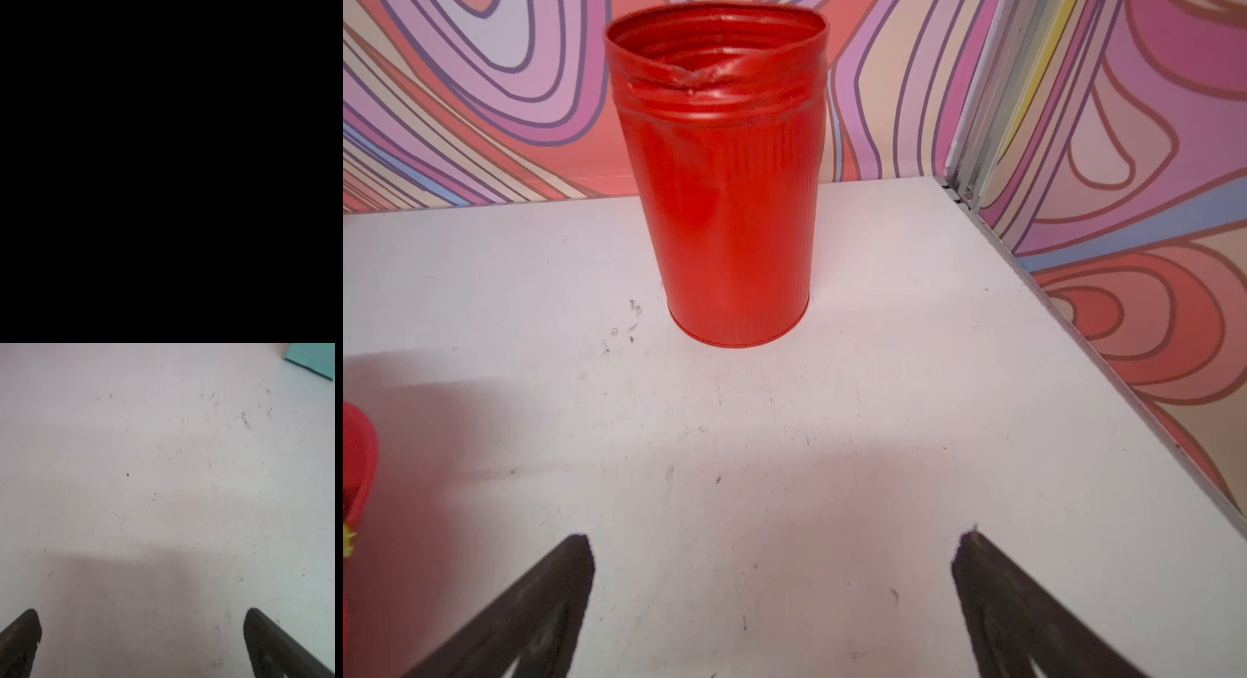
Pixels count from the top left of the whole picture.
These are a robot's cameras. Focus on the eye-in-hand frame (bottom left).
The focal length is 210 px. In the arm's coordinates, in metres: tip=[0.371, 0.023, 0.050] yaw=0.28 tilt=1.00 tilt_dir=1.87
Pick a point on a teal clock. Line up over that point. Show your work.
Teal clock: pixel (327, 349)
Going straight down, the gripper lands at: (140, 628)
Offset right in the image ≈ 0.188 m
Offset up in the image ≈ 0.222 m
Image right, in the arm's axes = (cos(yaw), sin(yaw)) = (cos(0.28), sin(0.28)) = (0.961, 0.276)
Image up, in the arm's axes = (-sin(yaw), cos(yaw)) = (-0.276, 0.961)
Move = offset right * image right + offset up * image up = 0.188 * (0.961, 0.276) + 0.222 * (-0.276, 0.961) = (0.119, 0.265) m
Target = tip + move = (0.371, 0.023) + (0.119, 0.265) = (0.490, 0.288) m
Length of the move = sqrt(0.119^2 + 0.265^2) = 0.290 m
Lined up to begin with (within 0.02 m)? 0.290 >= 0.02, so no
